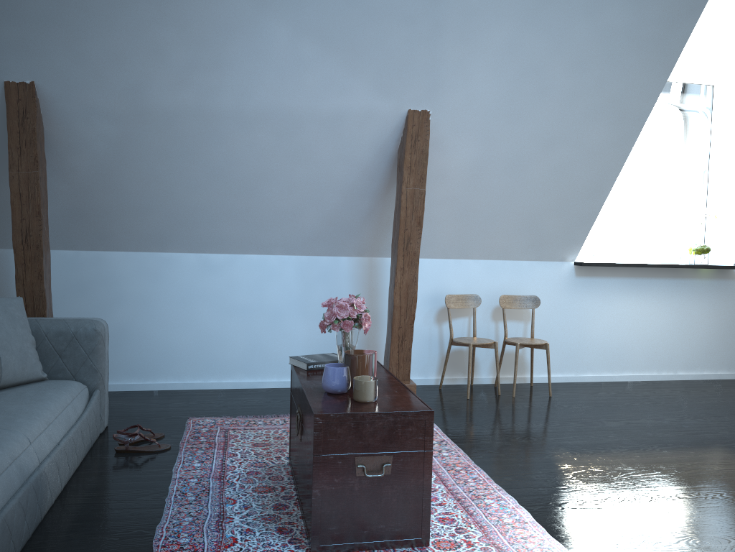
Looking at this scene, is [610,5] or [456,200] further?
[456,200]

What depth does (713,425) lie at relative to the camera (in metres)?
3.93

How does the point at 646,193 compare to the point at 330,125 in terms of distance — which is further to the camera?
the point at 646,193

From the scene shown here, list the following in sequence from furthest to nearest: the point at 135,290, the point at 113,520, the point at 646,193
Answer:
the point at 646,193 → the point at 135,290 → the point at 113,520

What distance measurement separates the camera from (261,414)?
3.88m

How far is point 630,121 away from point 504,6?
1.24 metres

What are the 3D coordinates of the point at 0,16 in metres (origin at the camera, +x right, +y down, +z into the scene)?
(-1.82, -1.29, 3.16)

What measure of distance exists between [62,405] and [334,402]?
1381 millimetres

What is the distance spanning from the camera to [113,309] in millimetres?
4311

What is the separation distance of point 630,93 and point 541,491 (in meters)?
2.54

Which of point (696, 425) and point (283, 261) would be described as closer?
point (696, 425)

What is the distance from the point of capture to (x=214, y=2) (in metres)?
3.25

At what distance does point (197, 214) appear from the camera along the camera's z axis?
4168 millimetres

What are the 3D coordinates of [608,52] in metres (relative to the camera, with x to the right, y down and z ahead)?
(1.42, -1.31, 3.75)

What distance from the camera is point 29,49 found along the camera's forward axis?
3288mm

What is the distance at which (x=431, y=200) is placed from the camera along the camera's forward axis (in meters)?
4.35

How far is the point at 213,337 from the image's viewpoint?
4.46 metres

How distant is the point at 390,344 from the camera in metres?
4.16

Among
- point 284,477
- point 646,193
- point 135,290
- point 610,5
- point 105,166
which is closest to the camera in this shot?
point 284,477

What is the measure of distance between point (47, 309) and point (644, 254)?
449cm

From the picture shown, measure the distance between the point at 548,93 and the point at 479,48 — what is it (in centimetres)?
57

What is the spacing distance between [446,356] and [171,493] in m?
2.45

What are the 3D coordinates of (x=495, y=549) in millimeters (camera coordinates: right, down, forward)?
(453, 965, 2250)
